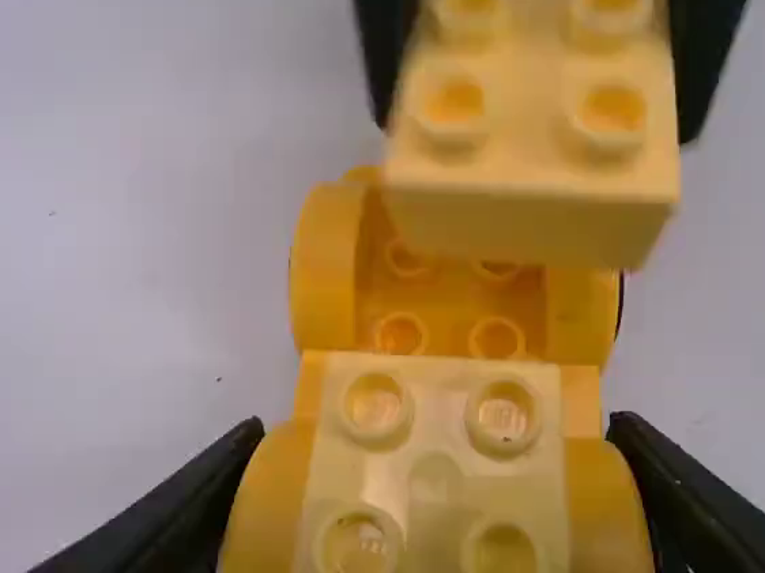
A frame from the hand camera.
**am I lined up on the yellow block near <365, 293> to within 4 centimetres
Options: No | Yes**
Yes

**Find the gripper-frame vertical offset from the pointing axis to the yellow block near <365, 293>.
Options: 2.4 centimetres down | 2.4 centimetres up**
2.4 centimetres up

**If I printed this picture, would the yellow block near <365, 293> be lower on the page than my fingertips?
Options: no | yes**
no

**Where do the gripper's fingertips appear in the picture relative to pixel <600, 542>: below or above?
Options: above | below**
above

